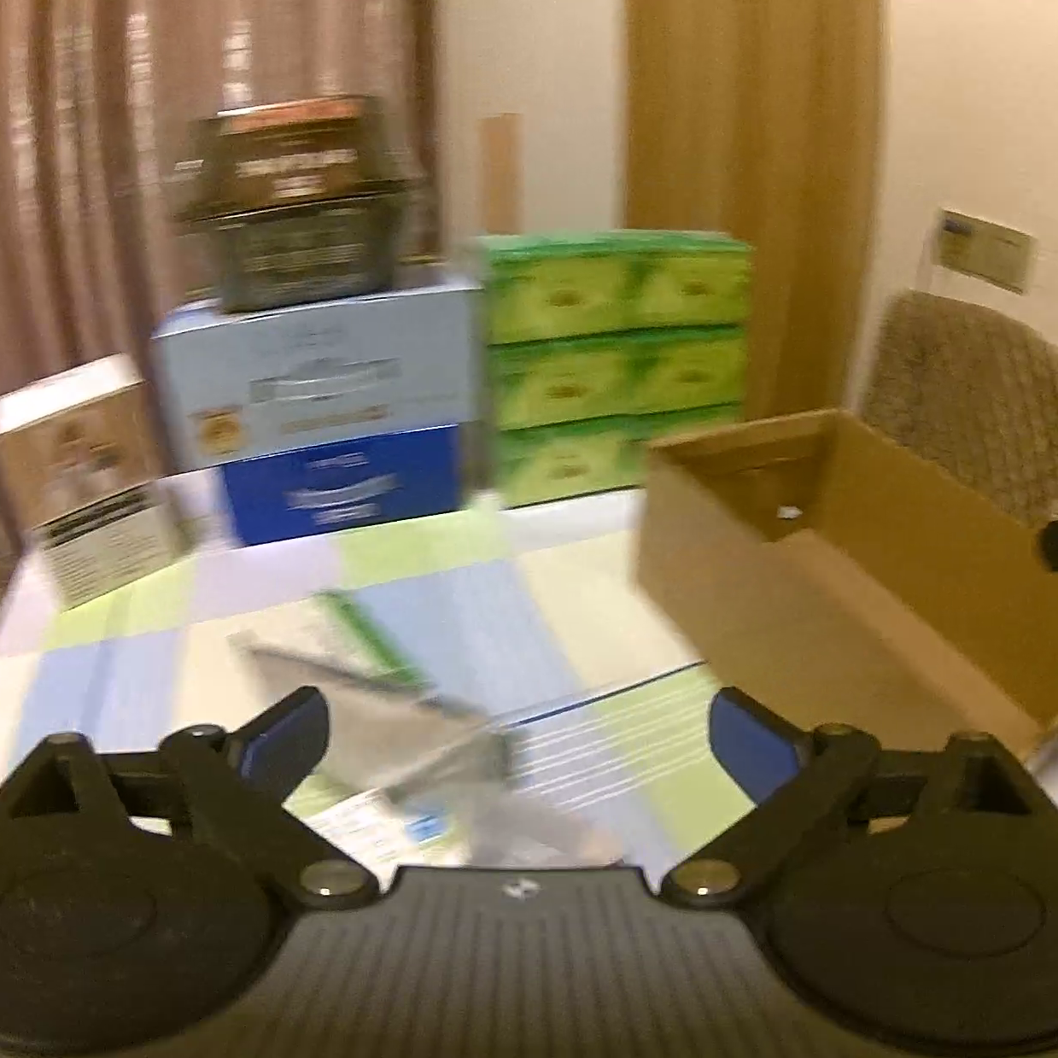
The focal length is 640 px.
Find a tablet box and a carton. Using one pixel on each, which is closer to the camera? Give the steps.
Tablet box: pixel (400, 475), depth ≈ 58.4 cm
Carton: pixel (879, 575), depth ≈ 51.6 cm
Compare the depths: 51.6 < 58.4
Answer: carton
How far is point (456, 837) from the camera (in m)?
0.316
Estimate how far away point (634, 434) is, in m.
0.617
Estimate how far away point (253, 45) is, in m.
1.004
